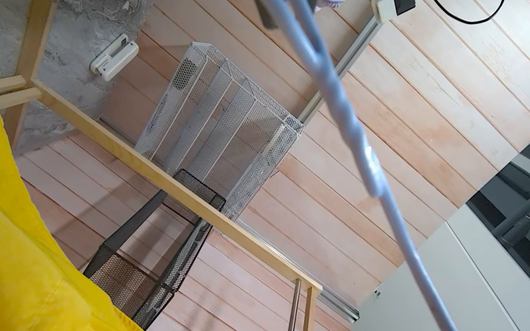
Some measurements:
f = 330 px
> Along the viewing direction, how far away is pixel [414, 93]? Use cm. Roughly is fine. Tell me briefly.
It's 83 centimetres away.
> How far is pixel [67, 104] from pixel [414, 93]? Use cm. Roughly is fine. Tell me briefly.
It's about 75 centimetres.
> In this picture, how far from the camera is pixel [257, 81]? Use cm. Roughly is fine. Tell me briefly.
Roughly 87 centimetres from the viewpoint.
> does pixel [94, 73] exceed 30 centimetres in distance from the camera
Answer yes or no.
Yes.
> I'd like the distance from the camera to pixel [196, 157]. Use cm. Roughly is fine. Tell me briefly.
Its depth is about 83 centimetres.
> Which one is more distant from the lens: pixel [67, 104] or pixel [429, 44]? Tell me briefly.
It would be pixel [429, 44].
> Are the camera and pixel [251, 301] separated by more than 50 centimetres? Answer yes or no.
Yes.
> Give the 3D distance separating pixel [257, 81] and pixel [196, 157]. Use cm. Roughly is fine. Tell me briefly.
It's about 24 centimetres.
